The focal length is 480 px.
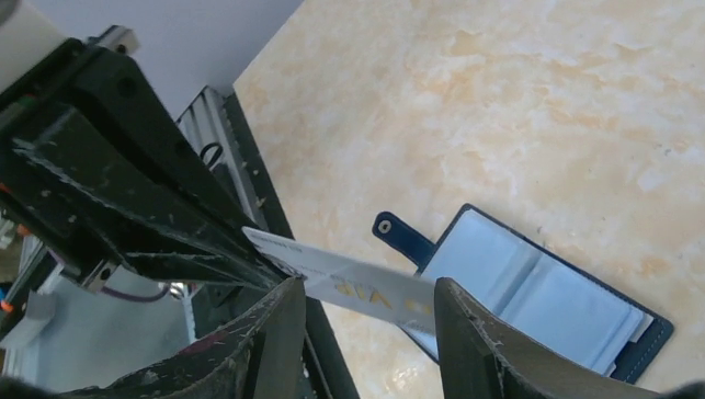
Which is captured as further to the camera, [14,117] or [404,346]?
[404,346]

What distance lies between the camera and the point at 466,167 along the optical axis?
37.1 centimetres

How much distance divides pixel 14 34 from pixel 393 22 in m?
0.408

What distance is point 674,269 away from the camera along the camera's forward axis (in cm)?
24.6

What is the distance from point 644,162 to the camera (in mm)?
282

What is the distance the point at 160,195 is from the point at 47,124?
0.045m

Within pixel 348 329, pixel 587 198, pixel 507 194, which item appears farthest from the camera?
pixel 348 329

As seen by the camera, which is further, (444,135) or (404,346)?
(444,135)

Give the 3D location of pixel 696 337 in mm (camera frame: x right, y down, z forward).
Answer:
(176, 70, 227)

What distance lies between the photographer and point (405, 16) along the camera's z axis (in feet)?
1.677

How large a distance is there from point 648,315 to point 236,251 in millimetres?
215

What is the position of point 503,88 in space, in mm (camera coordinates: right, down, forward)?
(123, -90, 381)

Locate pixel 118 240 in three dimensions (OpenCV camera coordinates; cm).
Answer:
(-10.1, 1.8, 21.1)

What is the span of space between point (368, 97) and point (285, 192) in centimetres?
13.4

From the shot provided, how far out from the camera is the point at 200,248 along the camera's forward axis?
207 mm

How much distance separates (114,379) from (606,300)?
0.561m

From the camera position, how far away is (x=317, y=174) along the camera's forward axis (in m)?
0.495

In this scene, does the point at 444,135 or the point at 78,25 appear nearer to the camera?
the point at 444,135

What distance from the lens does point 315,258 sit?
0.633ft

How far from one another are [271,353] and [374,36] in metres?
0.486

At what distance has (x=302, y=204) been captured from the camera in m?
0.490

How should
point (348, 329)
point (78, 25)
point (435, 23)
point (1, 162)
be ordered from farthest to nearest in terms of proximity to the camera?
point (78, 25) → point (435, 23) → point (348, 329) → point (1, 162)

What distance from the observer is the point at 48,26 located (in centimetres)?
18.0
